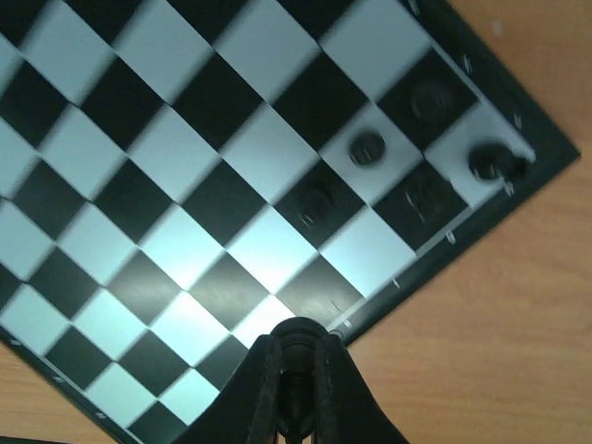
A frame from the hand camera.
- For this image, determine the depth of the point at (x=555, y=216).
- 17.8 centimeters
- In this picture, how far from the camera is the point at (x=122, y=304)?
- 19.6 centimeters
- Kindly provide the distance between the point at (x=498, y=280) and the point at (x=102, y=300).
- 20.4 centimeters
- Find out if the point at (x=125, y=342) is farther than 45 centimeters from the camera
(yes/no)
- no
